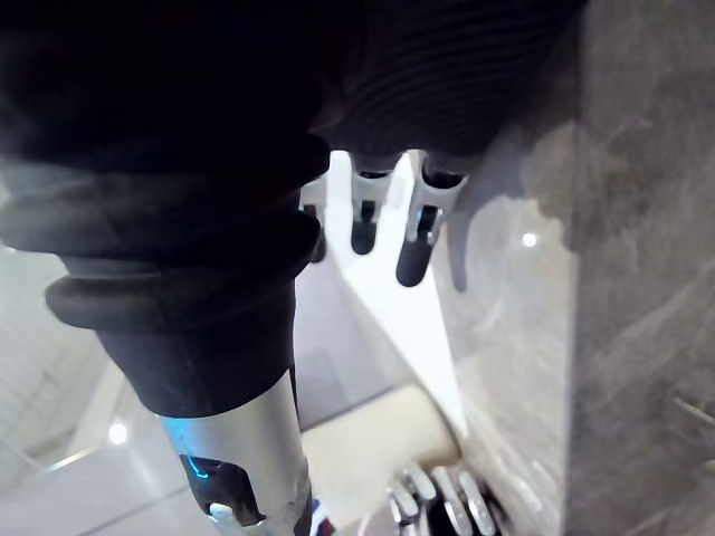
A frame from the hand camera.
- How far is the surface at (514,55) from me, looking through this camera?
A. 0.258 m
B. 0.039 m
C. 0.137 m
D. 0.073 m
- D
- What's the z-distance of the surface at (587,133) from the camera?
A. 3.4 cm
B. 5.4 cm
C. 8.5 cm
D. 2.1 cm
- C
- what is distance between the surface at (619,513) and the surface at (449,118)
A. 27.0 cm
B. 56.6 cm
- A
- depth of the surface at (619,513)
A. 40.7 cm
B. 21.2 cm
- B
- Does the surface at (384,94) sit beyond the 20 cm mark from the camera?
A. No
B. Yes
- A
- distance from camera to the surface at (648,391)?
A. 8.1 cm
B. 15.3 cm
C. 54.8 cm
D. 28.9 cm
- B
